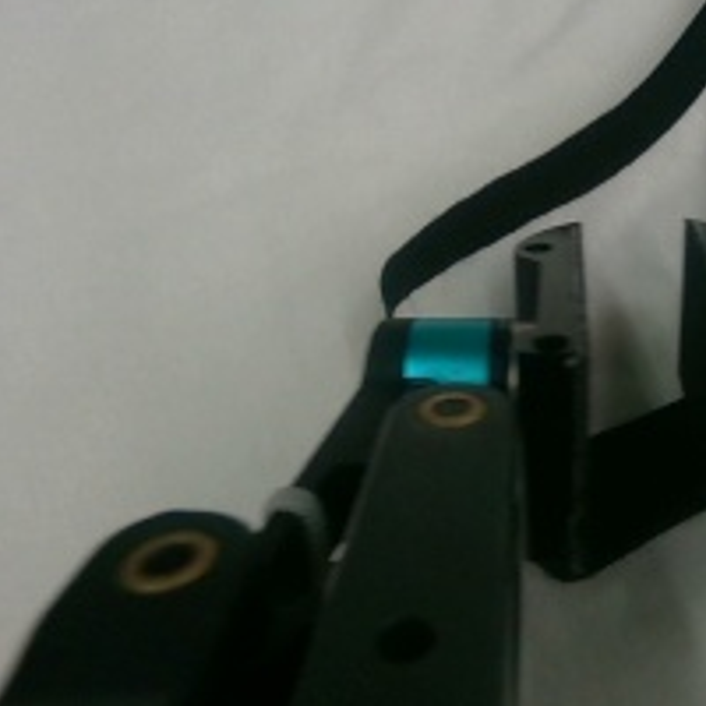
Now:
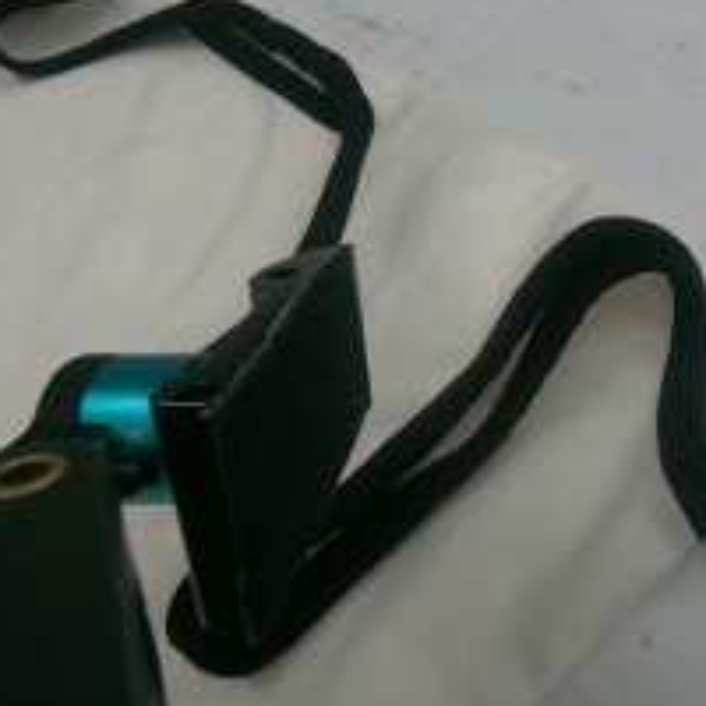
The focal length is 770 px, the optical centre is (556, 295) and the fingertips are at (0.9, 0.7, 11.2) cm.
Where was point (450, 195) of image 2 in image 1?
out of view
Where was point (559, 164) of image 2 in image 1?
out of view
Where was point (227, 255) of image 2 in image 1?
[592, 26]
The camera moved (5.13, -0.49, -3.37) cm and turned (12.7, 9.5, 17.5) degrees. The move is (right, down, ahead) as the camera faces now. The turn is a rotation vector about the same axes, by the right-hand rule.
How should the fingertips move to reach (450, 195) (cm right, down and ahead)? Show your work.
Same point in image 1: out of view, so can't triangulate
Estimated depth ≈ 19.4 cm
Right of the camera = (x - centre x) × depth / focal length = (450 - 556) × 19.4 / 770 = -2.7 cm
Down from the camera = (y - centre y) × depth / focal length = (195 - 295) × 19.4 / 770 = -2.5 cm
Offset = (right, down, depth) - fingertips = (-2.7, -2.5, 19.4) - (0.9, 0.7, 11.2) = (-3.6, -3.2, 8.2) cm
Between the fingers? no
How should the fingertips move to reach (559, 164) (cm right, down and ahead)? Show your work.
Same point in image 1: out of view, so can't triangulate
Estimated depth ≈ 20.1 cm
Right of the camera = (x - centre x) × depth / focal length = (559 - 556) × 20.1 / 770 = 0.1 cm
Down from the camera = (y - centre y) × depth / focal length = (164 - 295) × 20.1 / 770 = -3.4 cm
Offset = (right, down, depth) - fingertips = (0.1, -3.4, 20.1) - (0.9, 0.7, 11.2) = (-0.8, -4.1, 8.9) cm
Between the fingers? no
